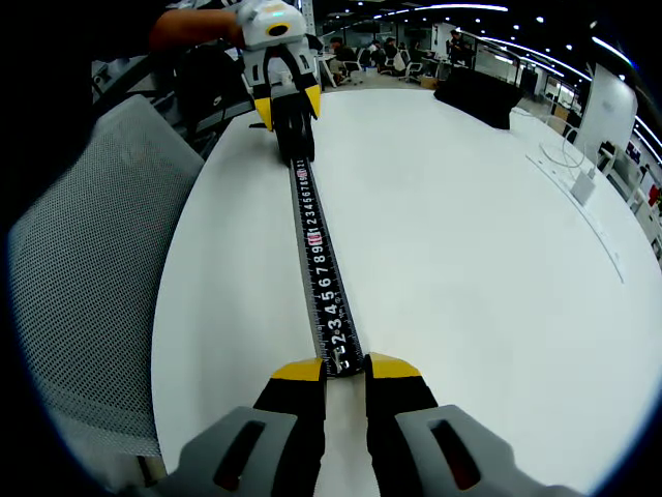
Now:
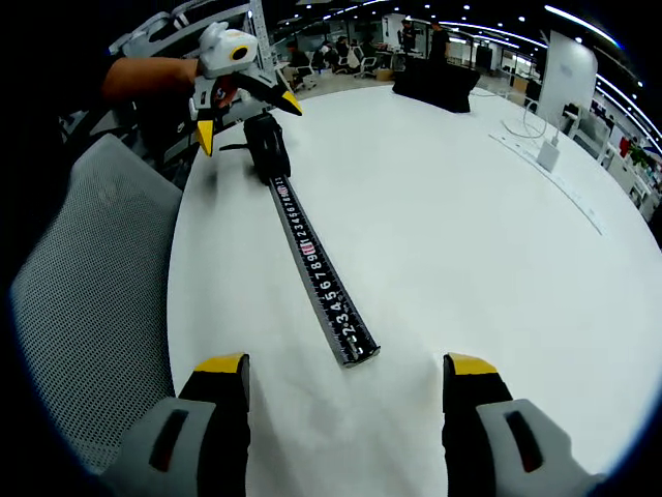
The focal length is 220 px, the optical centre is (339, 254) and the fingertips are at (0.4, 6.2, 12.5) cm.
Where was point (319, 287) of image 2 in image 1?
[317, 283]
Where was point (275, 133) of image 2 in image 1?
[303, 114]
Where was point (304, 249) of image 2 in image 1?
[311, 238]
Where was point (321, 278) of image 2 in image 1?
[321, 273]
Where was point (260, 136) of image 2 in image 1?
[285, 114]
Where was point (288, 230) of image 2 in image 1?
[297, 215]
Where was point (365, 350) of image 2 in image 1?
[352, 366]
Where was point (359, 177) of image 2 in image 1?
[386, 175]
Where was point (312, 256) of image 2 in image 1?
[318, 247]
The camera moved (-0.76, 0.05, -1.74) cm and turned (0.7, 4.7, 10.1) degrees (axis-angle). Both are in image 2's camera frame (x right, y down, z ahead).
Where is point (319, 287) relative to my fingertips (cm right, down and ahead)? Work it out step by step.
Same point in image 1: (317, 283)
Lens distortion: small
With the camera's turn undone = (317, 283) rotated by (-0.7, -4.7, -10.1) degrees = (304, 291)
Shift in x = 304 - 319 = -15 px
Pixels from centre = 304 - 339 = -35 px
Depth = (focal length * move right - pixels from centre * move ahead) / shift = (220 * (-0.76) - (-35) * (-1.74)) / (-15) = (-167.2 - 60.9) / (-15) = -228.1 / (-15) = 15.2 cm
Right of the camera = (x - centre x) * depth / focal length = (319 - 339) * 15.2 / 220 = -1.4 cm
Down from the camera = (y - centre y) * depth / focal length = (287 - 254) * 15.2 / 220 = 2.3 cm
From the fingertips = (right, down, depth) - fingertips = (-1.4, 2.3, 15.2) - (0.4, 6.2, 12.5) = (-1.8, -3.9, 2.7) cm
Would closing now pinch that exact spot? no
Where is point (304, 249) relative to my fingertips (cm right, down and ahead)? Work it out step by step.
Same point in image 1: (311, 238)
Lens distortion: small
With the camera's turn undone = (311, 238) rotated by (-0.7, -4.7, -10.1) degrees = (290, 247)
Shift in x = 290 - 304 = -14 px
Pixels from centre = 290 - 339 = -49 px
Depth = (focal length * move right - pixels from centre * move ahead) / shift = (220 * (-0.76) - (-49) * (-1.74)) / (-14) = (-167.2 - 85.26) / (-14) = -252.46 / (-14) = 18.0 cm
Right of the camera = (x - centre x) * depth / focal length = (304 - 339) * 18.0 / 220 = -2.9 cm
Down from the camera = (y - centre y) * depth / focal length = (249 - 254) * 18.0 / 220 = -0.4 cm
From the fingertips = (right, down, depth) - fingertips = (-2.9, -0.4, 18.0) - (0.4, 6.2, 12.5) = (-3.3, -6.6, 5.5) cm
Would closing now pinch that exact spot? no
